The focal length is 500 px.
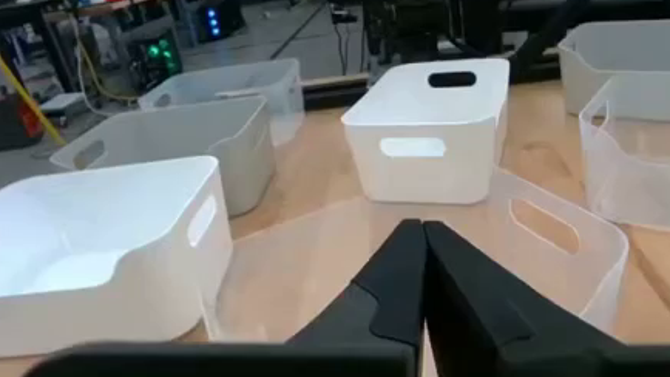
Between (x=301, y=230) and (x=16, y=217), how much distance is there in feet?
0.790

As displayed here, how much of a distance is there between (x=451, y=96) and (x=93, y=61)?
4.257 m

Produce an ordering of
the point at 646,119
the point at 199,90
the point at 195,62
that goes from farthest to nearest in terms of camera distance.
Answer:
the point at 195,62 → the point at 199,90 → the point at 646,119

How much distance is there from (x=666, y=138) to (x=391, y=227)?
30.3 centimetres

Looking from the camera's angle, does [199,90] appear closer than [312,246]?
No

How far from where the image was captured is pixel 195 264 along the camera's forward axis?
1.214 feet

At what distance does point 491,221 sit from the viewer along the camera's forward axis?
1.358 ft

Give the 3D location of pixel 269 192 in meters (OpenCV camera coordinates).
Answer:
(-0.069, 0.003, 0.545)

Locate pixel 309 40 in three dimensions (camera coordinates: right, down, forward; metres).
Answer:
(-0.193, -1.161, 3.902)

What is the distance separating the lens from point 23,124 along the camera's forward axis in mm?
3762

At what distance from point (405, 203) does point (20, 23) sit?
4.342m

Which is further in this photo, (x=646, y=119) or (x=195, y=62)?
(x=195, y=62)

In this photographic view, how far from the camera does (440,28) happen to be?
677mm

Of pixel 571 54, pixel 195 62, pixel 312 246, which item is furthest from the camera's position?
pixel 195 62

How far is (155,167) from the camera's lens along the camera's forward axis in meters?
0.438

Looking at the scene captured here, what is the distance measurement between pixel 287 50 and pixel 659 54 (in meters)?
3.419

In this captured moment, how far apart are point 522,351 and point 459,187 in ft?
1.292

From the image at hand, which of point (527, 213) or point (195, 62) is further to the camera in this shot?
point (195, 62)

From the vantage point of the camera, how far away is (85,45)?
4.106 metres

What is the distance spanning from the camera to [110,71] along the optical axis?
14.012 feet

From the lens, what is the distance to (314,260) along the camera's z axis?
16.45 inches

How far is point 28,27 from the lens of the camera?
13.248 ft

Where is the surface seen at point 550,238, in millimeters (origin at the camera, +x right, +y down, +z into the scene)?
(166, 39, 375)
